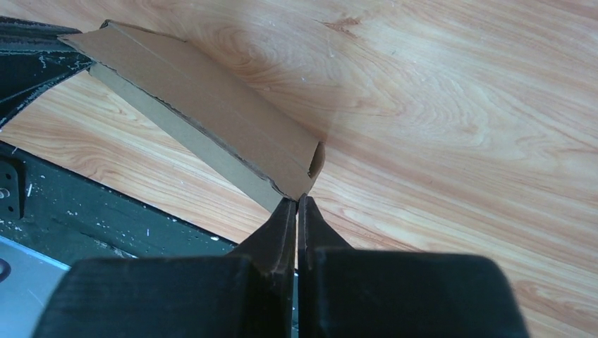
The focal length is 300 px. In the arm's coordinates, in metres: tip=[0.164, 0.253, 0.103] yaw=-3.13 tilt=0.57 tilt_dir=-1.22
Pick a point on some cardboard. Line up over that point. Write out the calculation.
Cardboard: pixel (196, 100)
Where the gripper would land: (314, 151)
Offset right in the image ≈ -0.046 m
Offset up in the image ≈ 0.049 m
Image right, in the arm's axes = (cos(yaw), sin(yaw)) = (cos(-3.13), sin(-3.13)) = (-1.000, -0.012)
Image up, in the arm's axes = (-sin(yaw), cos(yaw)) = (0.012, -1.000)
Move = offset right * image right + offset up * image up = -0.046 * (-1.000, -0.012) + 0.049 * (0.012, -1.000) = (0.047, -0.048) m
Goal = tip + move = (0.164, 0.253) + (0.047, -0.048) = (0.211, 0.205) m
Length of the move = sqrt(0.047^2 + (-0.048)^2) = 0.067 m
Lined up before moving (within 0.02 m)? 0.067 >= 0.02, so no
